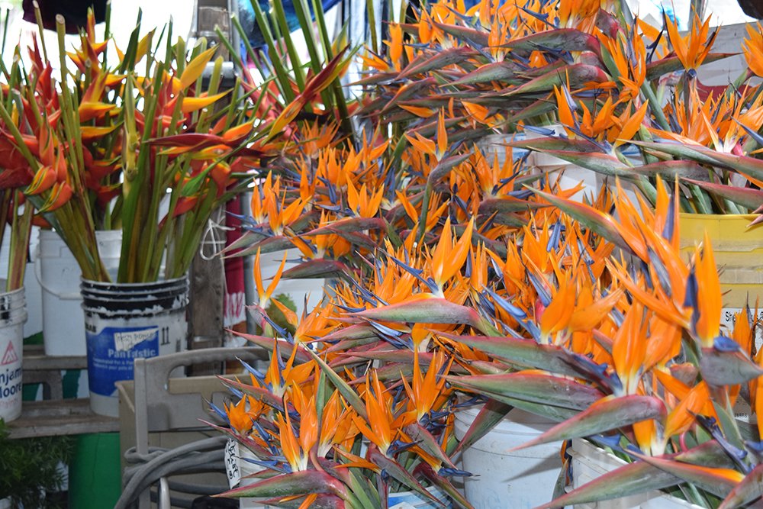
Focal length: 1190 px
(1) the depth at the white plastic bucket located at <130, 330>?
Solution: 3.49m
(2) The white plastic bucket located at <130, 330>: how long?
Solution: 0.43m
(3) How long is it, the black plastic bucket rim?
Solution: 0.31m
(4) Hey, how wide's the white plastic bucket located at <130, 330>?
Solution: 0.29m
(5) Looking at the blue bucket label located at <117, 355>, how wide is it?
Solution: 0.18m
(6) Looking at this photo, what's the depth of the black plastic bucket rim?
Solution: 3.49m
